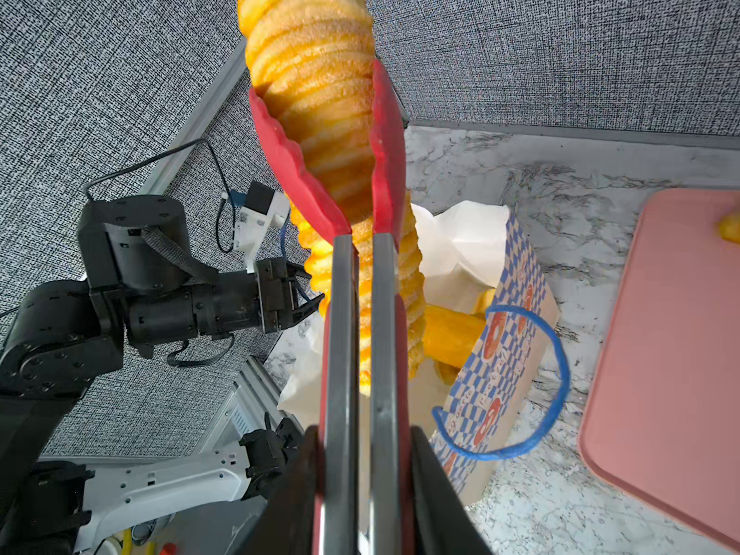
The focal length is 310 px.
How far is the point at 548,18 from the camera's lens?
1.533 feet

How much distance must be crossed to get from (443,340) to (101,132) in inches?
24.22

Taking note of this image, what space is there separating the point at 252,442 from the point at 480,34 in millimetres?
766

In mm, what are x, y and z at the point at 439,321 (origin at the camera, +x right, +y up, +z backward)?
(93, -54, -421)

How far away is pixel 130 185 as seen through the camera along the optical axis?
534 millimetres

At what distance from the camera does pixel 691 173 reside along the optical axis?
17.51 inches

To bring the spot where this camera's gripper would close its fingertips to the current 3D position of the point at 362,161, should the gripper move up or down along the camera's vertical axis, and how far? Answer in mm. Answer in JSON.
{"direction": "up", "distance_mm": 91}

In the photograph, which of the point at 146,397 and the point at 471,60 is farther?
the point at 146,397

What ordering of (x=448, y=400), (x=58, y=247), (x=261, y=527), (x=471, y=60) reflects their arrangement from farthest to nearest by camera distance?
(x=471, y=60), (x=58, y=247), (x=448, y=400), (x=261, y=527)

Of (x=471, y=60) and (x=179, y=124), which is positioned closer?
(x=179, y=124)

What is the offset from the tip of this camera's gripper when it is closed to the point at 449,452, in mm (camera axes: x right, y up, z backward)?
(69, -89, -169)

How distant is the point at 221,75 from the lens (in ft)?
1.819

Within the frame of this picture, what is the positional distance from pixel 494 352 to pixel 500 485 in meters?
0.263

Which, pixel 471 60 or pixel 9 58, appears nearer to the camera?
pixel 9 58

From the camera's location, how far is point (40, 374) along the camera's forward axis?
0.226m

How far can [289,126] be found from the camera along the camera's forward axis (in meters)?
0.122

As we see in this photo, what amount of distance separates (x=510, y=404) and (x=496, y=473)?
128 mm

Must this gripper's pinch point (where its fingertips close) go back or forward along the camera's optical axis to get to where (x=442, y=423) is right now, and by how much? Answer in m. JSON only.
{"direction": "forward", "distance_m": 0.141}

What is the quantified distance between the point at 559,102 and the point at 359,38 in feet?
2.013

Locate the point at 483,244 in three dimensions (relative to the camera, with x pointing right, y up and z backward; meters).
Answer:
(0.123, 0.034, -0.339)

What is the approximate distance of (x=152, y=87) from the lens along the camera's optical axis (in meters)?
0.511

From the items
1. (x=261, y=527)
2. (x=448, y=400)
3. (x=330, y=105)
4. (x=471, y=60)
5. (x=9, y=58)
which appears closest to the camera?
(x=261, y=527)

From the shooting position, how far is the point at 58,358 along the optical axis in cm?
22.6

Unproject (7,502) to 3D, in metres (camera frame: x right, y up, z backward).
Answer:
(-0.280, -0.162, -0.240)

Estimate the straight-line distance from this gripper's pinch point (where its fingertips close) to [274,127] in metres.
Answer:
0.106

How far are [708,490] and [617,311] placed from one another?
7.43 inches

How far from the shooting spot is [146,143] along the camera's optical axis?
53.3cm
